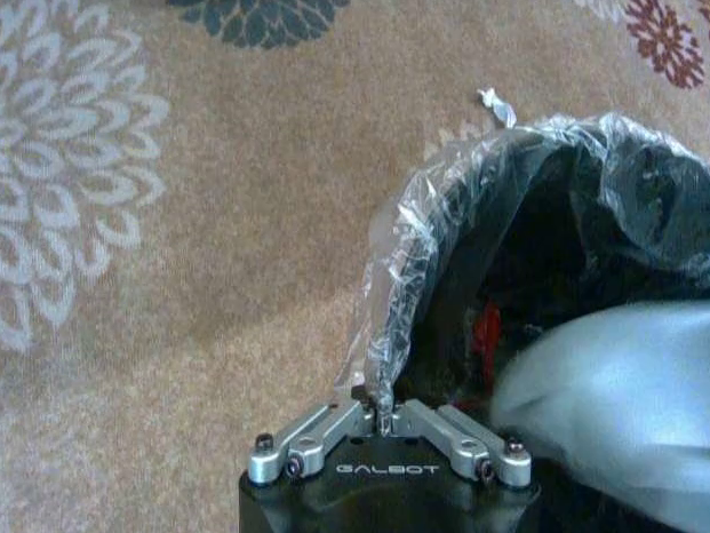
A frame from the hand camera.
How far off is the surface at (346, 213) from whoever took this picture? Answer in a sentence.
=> I'd say 20.7 inches.
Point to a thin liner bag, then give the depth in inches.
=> (398, 278), 6.3 inches
